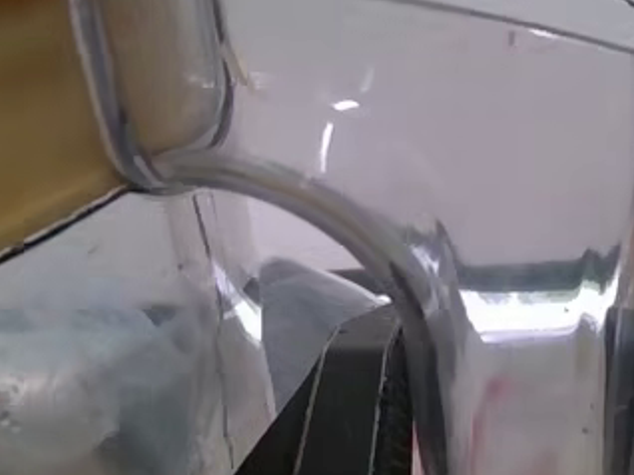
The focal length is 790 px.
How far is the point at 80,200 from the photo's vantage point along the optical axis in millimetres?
81

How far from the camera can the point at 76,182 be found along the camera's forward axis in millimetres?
79

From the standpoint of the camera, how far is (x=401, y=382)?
7.7 centimetres

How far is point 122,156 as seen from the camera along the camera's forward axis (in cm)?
8.2
